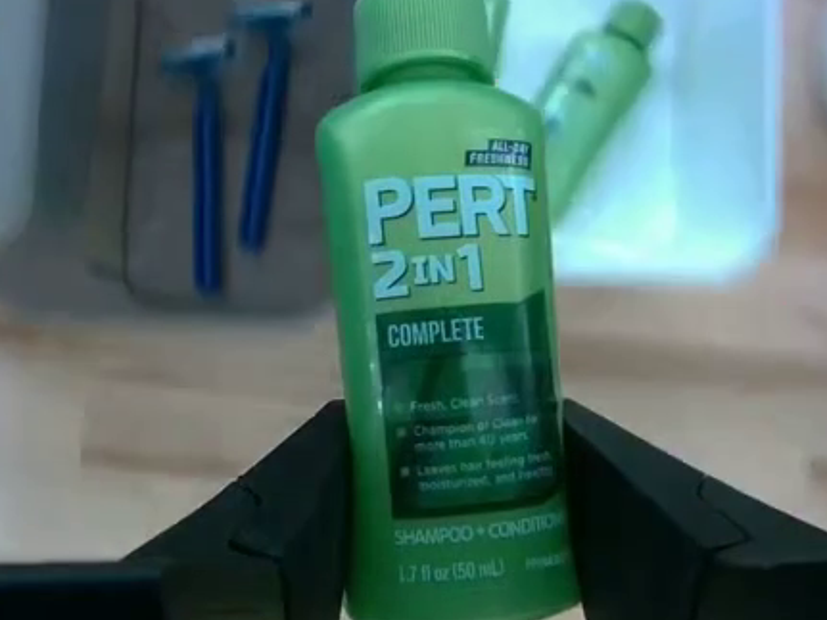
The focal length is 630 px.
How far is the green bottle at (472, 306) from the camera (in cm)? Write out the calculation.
Actual size ~ 3.1 cm
Endpoints: (338, 315), (550, 301)
Apparent size = sqrt((550 - 338)**2 + (315 - 301)**2) = 212 px
Depth = focal length * actual size / apparent size = 630 * 3.1 / 212 = 9.2 cm
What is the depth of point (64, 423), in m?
0.31
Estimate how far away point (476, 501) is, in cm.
8.5
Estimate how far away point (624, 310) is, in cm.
28.8
